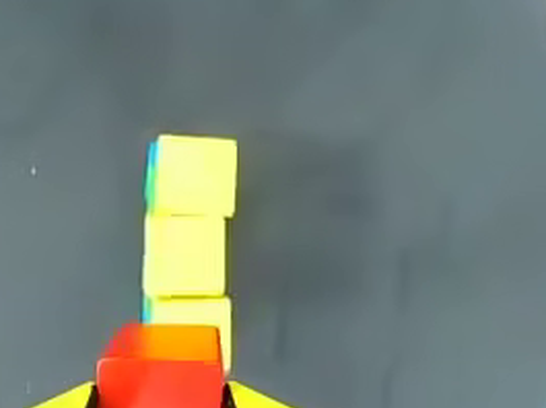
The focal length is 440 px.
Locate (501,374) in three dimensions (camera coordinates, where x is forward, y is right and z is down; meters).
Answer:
(0.312, 0.201, 0.135)

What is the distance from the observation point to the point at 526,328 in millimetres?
321

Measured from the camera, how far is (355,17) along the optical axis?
0.291 meters

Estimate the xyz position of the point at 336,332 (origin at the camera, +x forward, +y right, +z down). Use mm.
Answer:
(271, 43, 81)

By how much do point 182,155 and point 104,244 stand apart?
104mm

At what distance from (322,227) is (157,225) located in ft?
0.446

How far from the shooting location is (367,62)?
0.951 feet

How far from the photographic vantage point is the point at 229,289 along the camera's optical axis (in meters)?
0.254

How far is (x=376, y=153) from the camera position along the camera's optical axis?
286 millimetres

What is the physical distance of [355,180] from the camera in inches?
11.03

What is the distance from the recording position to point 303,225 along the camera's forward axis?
0.882 ft

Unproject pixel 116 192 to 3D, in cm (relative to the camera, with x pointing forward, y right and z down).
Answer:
(23.9, -8.9, -0.7)

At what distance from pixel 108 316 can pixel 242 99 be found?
0.153m

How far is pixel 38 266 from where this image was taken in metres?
0.223

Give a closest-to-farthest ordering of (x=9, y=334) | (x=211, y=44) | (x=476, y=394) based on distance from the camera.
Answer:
(x=9, y=334) → (x=211, y=44) → (x=476, y=394)

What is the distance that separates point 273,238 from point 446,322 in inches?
5.87

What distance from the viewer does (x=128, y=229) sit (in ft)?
0.786

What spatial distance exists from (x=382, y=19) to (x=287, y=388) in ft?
0.866

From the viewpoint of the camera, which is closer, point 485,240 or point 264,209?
point 264,209

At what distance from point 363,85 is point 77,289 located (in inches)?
8.89

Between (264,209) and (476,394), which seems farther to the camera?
(476,394)

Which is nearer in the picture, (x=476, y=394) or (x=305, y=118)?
(x=305, y=118)

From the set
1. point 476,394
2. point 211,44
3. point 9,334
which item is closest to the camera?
point 9,334
